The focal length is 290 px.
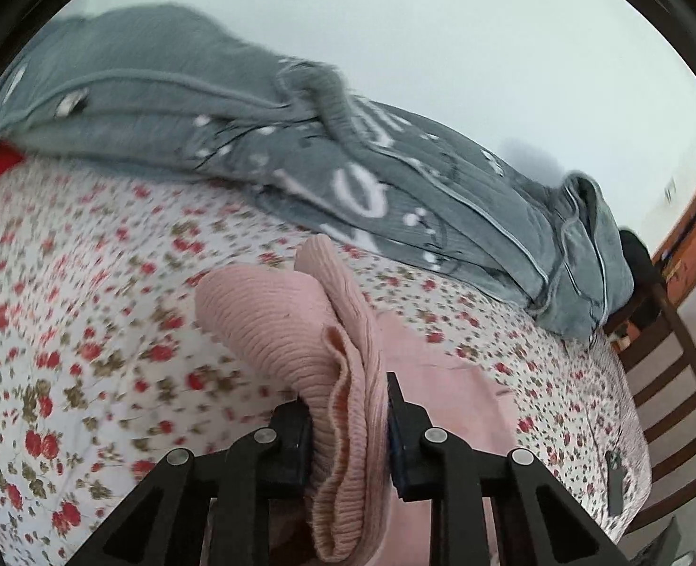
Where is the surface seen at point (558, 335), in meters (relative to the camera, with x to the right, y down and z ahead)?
(0.519, 0.119, 0.569)

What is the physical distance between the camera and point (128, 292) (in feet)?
0.79

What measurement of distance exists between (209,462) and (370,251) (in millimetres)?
415

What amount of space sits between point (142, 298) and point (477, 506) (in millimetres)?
315

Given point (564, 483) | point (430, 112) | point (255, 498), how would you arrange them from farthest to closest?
1. point (430, 112)
2. point (564, 483)
3. point (255, 498)

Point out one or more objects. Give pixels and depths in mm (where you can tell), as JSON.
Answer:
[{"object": "flowered bedsheet", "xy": [94, 271]}, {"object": "heaped blanket", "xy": [401, 186], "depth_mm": 437}, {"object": "chair", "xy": [674, 416]}]

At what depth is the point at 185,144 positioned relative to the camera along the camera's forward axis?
344 millimetres

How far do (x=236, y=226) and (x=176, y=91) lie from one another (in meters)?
0.23

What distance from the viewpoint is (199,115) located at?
33.4cm

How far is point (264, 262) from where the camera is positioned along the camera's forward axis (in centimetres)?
36.4

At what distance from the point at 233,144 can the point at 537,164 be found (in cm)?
81.6

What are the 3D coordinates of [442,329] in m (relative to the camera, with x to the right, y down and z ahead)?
(0.139, 0.067, 0.405)

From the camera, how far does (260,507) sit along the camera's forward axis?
5.0 cm

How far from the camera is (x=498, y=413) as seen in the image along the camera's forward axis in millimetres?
267

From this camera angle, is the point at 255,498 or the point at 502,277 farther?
the point at 502,277

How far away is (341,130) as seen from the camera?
0.41 m

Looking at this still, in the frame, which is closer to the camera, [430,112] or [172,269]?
[172,269]

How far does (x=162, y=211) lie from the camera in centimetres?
35.3
